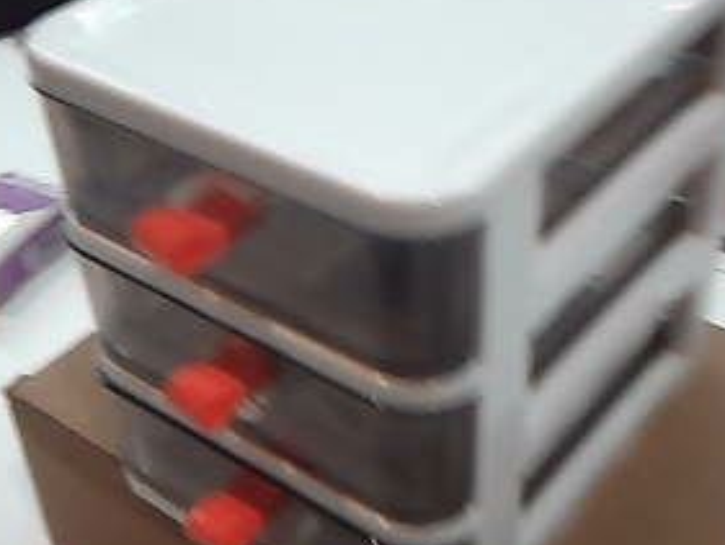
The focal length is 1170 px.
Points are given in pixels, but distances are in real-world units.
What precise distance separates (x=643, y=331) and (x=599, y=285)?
2.6cm

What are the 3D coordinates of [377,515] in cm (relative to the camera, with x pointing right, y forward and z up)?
(0.4, 28.1, -5.8)

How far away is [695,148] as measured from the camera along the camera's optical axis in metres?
0.32

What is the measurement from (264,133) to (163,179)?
1.16 inches

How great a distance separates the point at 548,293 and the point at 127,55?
4.43 inches

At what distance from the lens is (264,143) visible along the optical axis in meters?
0.24

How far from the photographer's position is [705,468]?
0.36 m

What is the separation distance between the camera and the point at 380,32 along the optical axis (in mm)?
272

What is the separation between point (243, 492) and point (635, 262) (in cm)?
13.0

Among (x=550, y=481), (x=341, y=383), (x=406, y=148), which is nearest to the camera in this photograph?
(x=406, y=148)

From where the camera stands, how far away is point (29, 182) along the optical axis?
2.045ft

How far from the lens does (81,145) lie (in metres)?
0.27

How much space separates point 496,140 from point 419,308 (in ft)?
0.12

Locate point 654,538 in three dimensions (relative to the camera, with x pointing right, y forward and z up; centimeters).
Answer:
(8.5, 34.5, -7.7)

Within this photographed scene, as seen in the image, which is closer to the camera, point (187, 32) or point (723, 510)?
point (187, 32)

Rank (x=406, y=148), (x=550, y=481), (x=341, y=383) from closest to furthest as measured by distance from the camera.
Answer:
(x=406, y=148) < (x=341, y=383) < (x=550, y=481)

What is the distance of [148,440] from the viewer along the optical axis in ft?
1.12

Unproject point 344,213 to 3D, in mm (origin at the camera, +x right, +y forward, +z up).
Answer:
(-3, 221, 11)

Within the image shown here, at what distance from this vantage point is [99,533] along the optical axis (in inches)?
16.27

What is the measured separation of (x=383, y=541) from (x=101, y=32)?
5.48 inches

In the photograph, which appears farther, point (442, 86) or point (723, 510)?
point (723, 510)

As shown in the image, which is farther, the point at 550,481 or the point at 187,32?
the point at 550,481

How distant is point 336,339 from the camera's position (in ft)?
0.82
